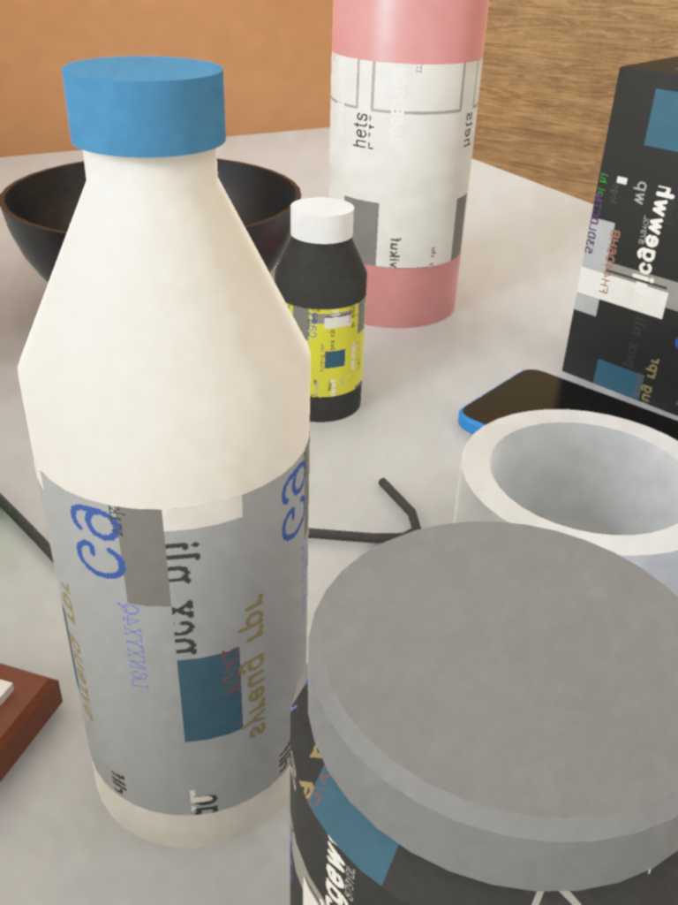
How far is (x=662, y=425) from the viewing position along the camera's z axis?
43.4 centimetres

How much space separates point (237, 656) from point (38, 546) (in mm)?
173

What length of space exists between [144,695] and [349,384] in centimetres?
25.3

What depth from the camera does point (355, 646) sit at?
13.3 centimetres

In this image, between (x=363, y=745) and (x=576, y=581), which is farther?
(x=576, y=581)

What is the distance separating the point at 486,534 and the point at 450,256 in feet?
1.328

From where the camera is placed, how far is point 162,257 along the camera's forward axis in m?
0.164

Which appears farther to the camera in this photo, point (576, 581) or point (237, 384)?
point (237, 384)

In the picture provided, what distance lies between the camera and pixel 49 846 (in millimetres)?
240

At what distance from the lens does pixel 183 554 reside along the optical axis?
0.185 meters

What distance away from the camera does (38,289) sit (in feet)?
1.908

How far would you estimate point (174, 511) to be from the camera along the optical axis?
17.8cm

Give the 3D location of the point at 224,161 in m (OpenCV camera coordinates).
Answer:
(-0.081, -0.206, 0.603)

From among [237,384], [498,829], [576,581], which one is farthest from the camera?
[237,384]

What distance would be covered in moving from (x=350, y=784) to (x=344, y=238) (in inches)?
12.50

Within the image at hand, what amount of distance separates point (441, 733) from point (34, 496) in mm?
302

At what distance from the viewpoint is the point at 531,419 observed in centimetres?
35.5

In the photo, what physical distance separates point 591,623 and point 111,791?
0.161 meters

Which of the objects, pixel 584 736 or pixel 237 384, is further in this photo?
pixel 237 384

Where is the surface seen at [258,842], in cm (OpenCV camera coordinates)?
(-2.3, 11.1, 24.3)

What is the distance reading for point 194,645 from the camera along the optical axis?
200 millimetres

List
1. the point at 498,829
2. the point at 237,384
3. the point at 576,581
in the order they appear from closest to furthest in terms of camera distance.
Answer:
the point at 498,829
the point at 576,581
the point at 237,384

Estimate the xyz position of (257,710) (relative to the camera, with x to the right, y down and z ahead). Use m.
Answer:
(-0.021, 0.067, 0.221)
